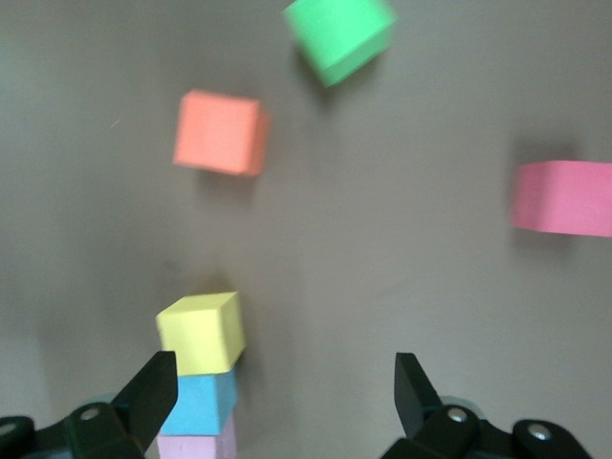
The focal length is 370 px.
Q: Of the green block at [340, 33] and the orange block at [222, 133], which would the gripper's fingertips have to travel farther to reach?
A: The green block
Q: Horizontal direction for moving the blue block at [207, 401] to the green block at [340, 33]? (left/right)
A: Right
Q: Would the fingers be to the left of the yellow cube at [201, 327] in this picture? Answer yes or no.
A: No
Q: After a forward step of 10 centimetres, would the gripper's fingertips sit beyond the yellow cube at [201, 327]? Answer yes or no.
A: No
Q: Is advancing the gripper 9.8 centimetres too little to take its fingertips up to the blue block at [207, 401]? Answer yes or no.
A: Yes
